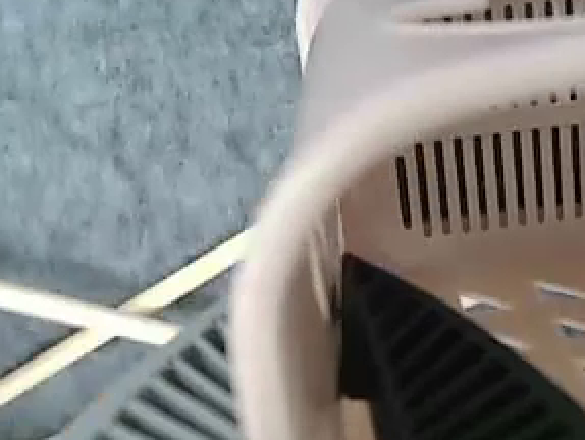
| camera depth of the spot at pixel (9,292) (millimetres) | 238 |
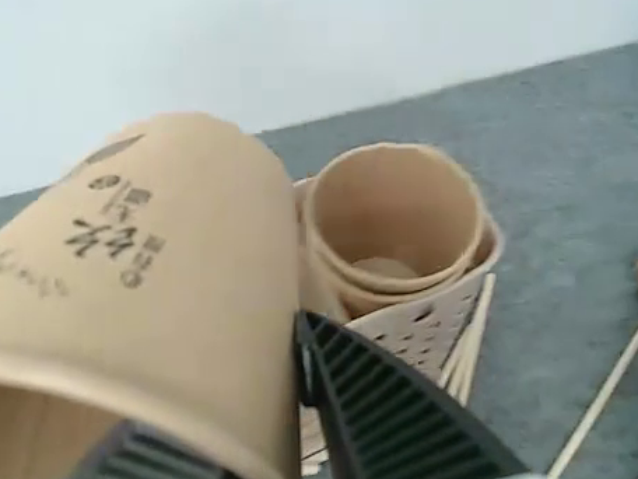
| camera depth of the spot at pixel (220,371) (millimetres) | 98 |
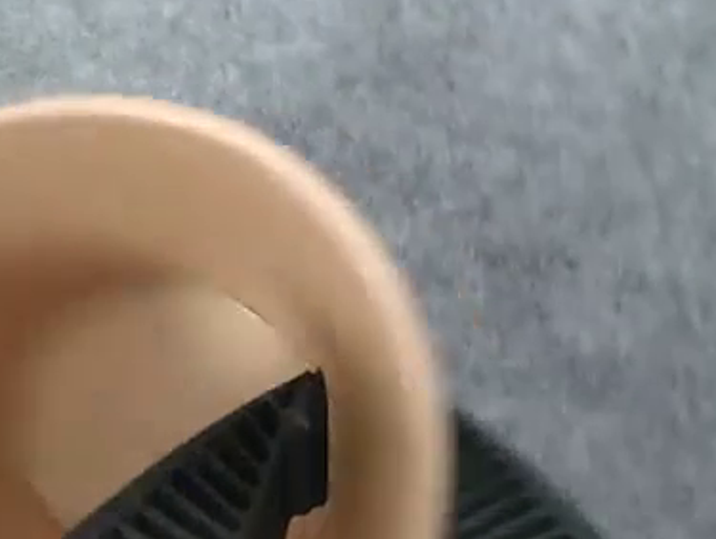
| camera depth of the spot at pixel (327,113) (millimetres) | 189 |
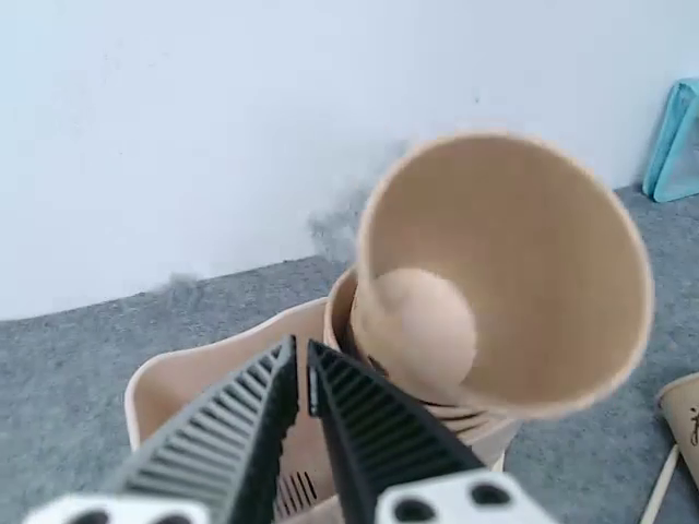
| camera depth of the spot at pixel (196,259) (millimetres) | 440 |
